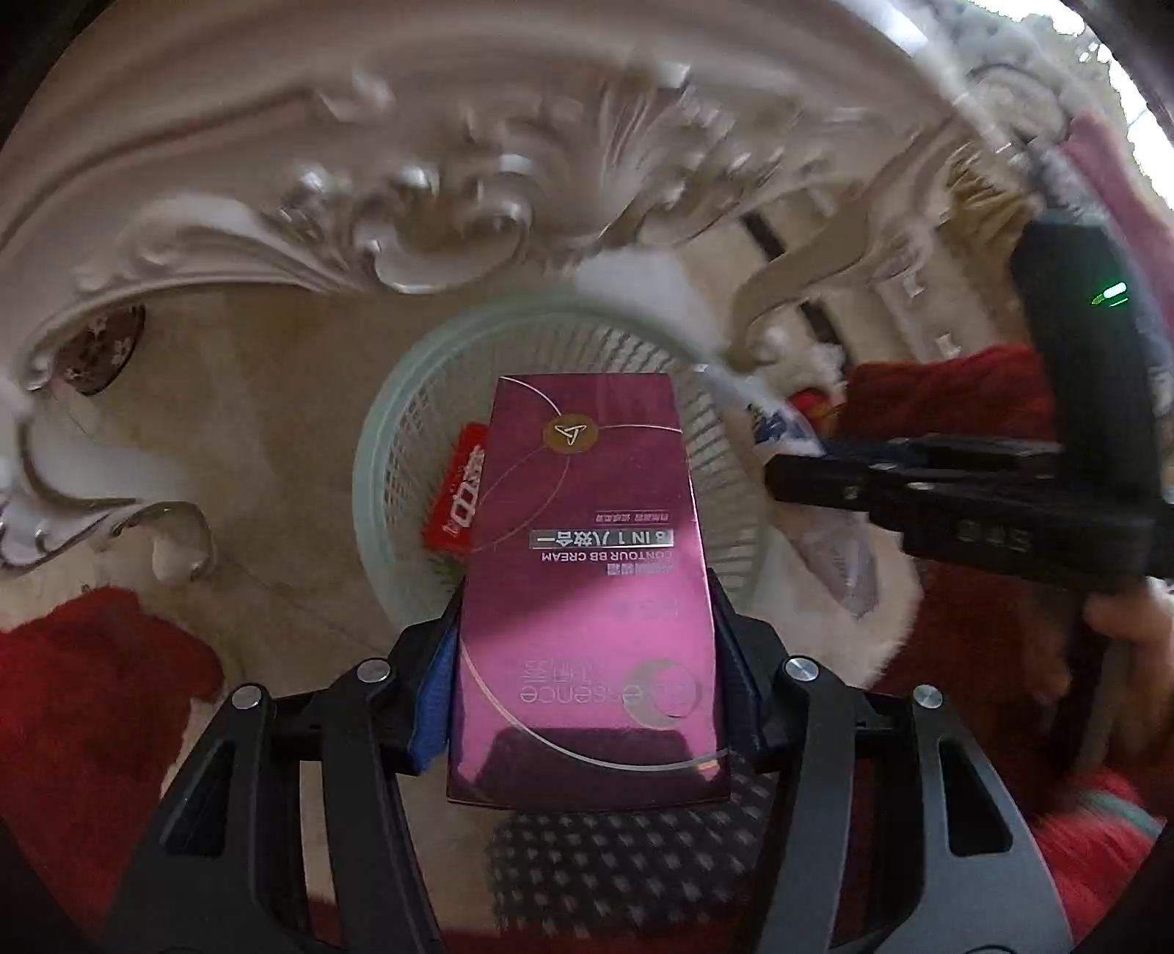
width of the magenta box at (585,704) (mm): 56
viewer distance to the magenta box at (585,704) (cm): 8
